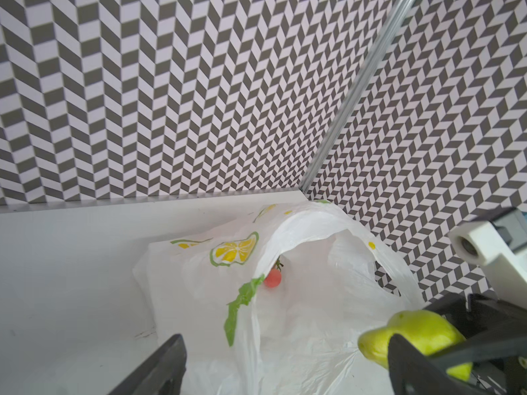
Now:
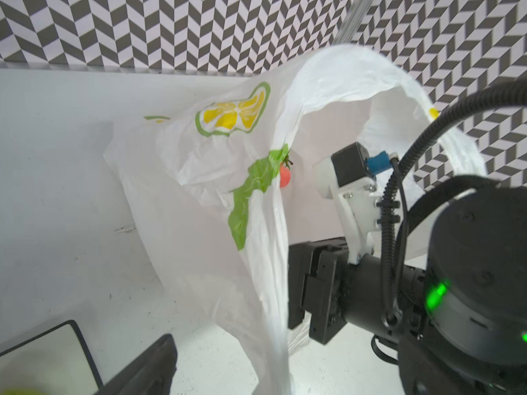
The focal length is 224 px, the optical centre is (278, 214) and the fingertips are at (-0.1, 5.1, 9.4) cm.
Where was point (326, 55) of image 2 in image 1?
[294, 218]
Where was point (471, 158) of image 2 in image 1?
[402, 272]
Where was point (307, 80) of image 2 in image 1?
[282, 234]
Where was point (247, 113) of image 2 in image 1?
[243, 250]
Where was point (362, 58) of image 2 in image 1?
[319, 217]
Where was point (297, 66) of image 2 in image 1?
[275, 226]
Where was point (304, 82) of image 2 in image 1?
[280, 235]
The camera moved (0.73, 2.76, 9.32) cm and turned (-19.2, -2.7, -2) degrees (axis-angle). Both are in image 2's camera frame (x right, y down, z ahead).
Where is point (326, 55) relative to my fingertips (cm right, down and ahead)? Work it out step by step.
In image 1: (294, 218)
Lens distortion: small, but non-square pixels can throw off triangulation
Depth ≈ 15.9 cm
Right of the camera ≈ 3.4 cm
Down from the camera ≈ -10.7 cm
Offset = (right, down, depth) - fingertips = (3.4, -10.7, 15.9) - (-0.1, 5.1, 9.4) = (3.5, -15.8, 6.5) cm
Would closing now pinch that exact spot? no
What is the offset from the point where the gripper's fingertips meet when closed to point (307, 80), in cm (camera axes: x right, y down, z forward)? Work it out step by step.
In image 1: (282, 234)
Lens distortion: small, but non-square pixels can throw off triangulation
Depth ≈ 15.2 cm
Right of the camera ≈ 1.9 cm
Down from the camera ≈ -8.6 cm
Offset = (right, down, depth) - fingertips = (1.9, -8.6, 15.2) - (-0.1, 5.1, 9.4) = (2.0, -13.7, 5.8) cm
Would closing now pinch that exact spot? no
